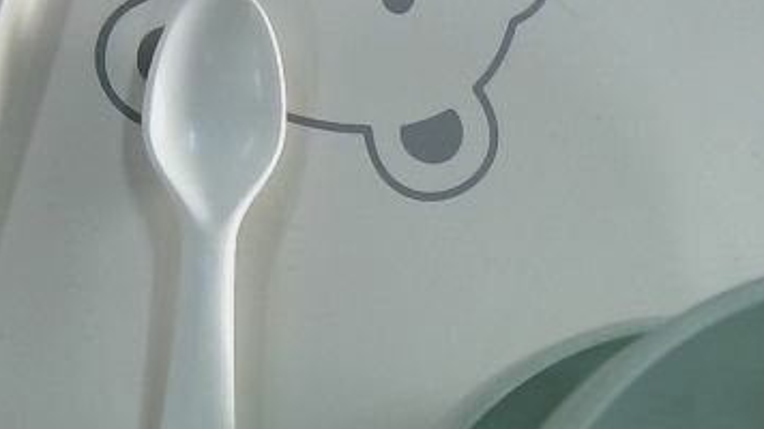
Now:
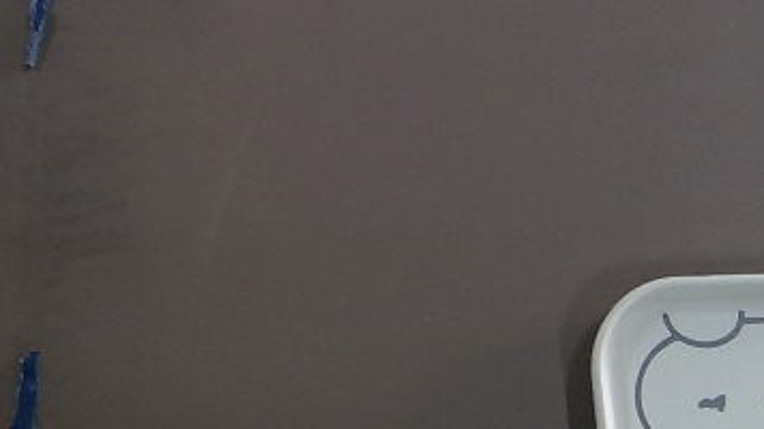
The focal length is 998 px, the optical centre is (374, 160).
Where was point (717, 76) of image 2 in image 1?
out of view
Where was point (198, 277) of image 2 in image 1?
out of view
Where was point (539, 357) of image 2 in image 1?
out of view
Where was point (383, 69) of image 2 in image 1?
out of view
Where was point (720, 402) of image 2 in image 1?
out of view
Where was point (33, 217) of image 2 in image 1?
out of view
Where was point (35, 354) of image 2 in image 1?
out of view
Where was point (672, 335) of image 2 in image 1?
out of view
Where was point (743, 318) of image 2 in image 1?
out of view
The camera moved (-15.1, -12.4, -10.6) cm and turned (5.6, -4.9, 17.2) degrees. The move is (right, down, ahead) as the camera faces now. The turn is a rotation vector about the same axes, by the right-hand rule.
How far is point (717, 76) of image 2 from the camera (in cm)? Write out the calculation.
In image 1: out of view, so can't triangulate
Estimated depth ≈ 40.1 cm
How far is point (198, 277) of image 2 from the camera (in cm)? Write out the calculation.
In image 1: out of view, so can't triangulate
Estimated depth ≈ 36.6 cm
